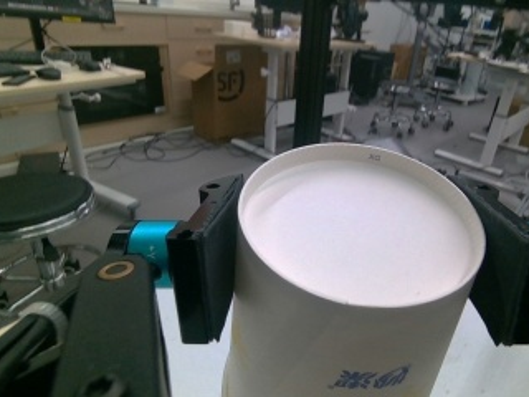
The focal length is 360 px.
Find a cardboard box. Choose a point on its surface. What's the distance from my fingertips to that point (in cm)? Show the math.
Where the fingertips would meet: pixel (343, 221), depth ≈ 11.4 cm
Cardboard box: pixel (228, 81), depth ≈ 240.0 cm
Ahead = object depth − fingertip depth = 240.0 − 11.4 = 228.6 cm
Right of the fingertips ≈ -57.0 cm
Down from the fingertips ≈ -78.6 cm
Straight-line distance = √(ahead² + right² + down²) = √(228.6² + (-57.0)² + (-78.6)²) = 248.4 cm
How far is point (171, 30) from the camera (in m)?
2.446
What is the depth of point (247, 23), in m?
2.231
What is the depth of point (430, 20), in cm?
415.8
